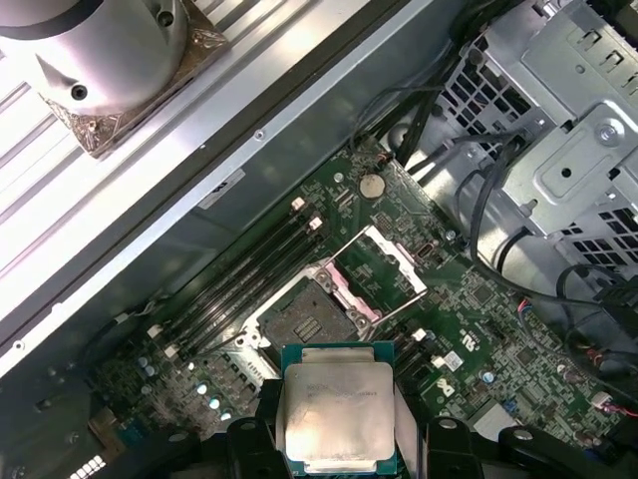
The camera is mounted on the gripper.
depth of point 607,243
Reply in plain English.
Maybe 28.4 centimetres.

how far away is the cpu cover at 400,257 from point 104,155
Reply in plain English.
27.4 centimetres

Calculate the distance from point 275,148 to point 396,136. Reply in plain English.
Roughly 16.1 centimetres.

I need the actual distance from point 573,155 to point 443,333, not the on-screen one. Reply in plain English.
About 15.5 centimetres.

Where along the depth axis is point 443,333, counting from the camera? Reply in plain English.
31.1 centimetres from the camera.

